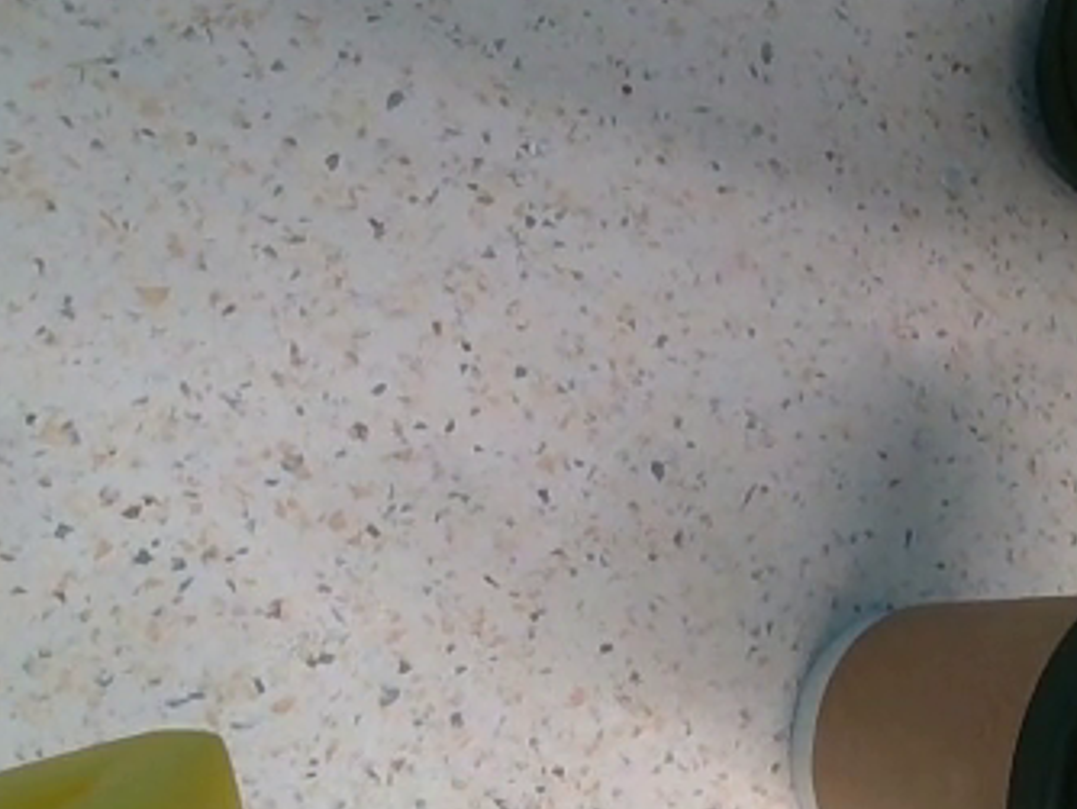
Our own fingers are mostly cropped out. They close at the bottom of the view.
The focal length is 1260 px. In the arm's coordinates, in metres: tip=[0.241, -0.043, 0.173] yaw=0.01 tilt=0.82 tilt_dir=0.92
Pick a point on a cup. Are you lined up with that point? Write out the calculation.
Cup: pixel (1017, 765)
Where the gripper would land if lowered vertically: (247, 627)
Error right in the picture ≈ 0.110 m
Error up in the picture ≈ -0.021 m
Picture right, in the arm's axes = (cos(yaw), sin(yaw)) = (cos(0.01), sin(0.01)) = (1.000, 0.010)
Picture up, in the arm's axes = (-sin(yaw), cos(yaw)) = (-0.010, 1.000)
Move = error right × picture right + error up × picture up = 0.110 × (1.000, 0.010) + (-0.021) × (-0.010, 1.000) = (0.110, -0.020) m
New position = tip + move = (0.241, -0.043) + (0.110, -0.020) = (0.351, -0.063) m
Length of the move = √(0.110² + (-0.020)²) = 0.112 m
Lined up (within 0.02 m)? 0.112 ≥ 0.02, so no
